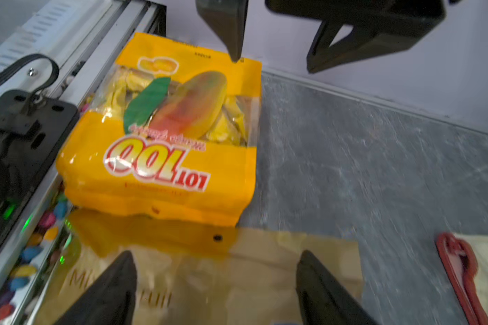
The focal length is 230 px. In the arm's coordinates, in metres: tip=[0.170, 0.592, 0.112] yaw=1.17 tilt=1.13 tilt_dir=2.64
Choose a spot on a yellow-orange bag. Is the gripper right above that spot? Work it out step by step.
Yellow-orange bag: pixel (168, 146)
Where the gripper would land: (195, 286)
Error right in the picture ≈ -0.027 m
Error up in the picture ≈ 0.076 m
Picture right, in the arm's axes = (cos(yaw), sin(yaw)) = (cos(1.17), sin(1.17)) = (0.390, 0.921)
Picture up, in the arm's axes = (-sin(yaw), cos(yaw)) = (-0.921, 0.390)
Move = error right × picture right + error up × picture up = -0.027 × (0.390, 0.921) + 0.076 × (-0.921, 0.390) = (-0.081, 0.005) m
New position = tip + move = (0.170, 0.592) + (-0.081, 0.005) = (0.089, 0.597) m
Length of the move = √((-0.081)² + 0.005²) = 0.081 m
Lined up (within 0.02 m)? 0.081 ≥ 0.02, so no
